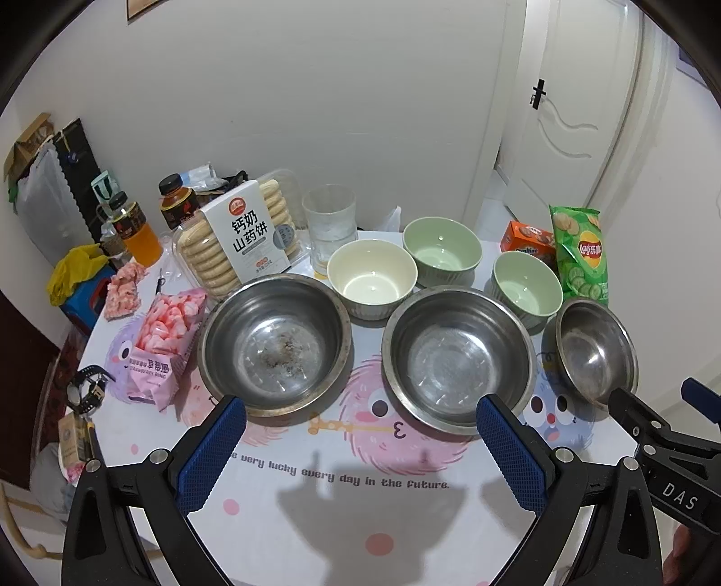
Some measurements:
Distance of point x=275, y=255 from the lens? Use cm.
38.7 cm.

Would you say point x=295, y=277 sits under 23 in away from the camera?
Yes.

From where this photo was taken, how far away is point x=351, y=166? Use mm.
892 mm.

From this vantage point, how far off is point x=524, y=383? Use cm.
26.6 cm.

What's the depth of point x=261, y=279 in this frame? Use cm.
33.8 cm.

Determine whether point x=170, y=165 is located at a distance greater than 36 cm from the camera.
Yes.

